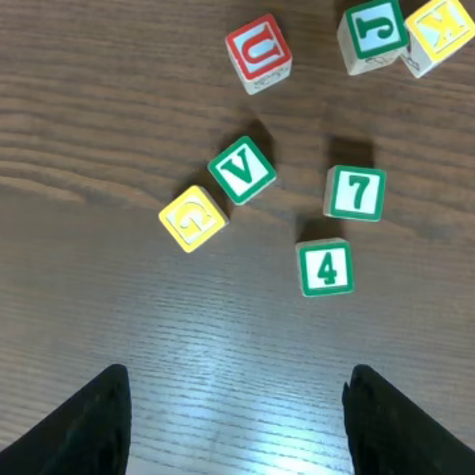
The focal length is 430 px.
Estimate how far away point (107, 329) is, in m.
0.297
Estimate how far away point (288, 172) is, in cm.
28.0
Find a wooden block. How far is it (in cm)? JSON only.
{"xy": [194, 218], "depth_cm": 25.6}
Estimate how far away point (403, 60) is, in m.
0.267
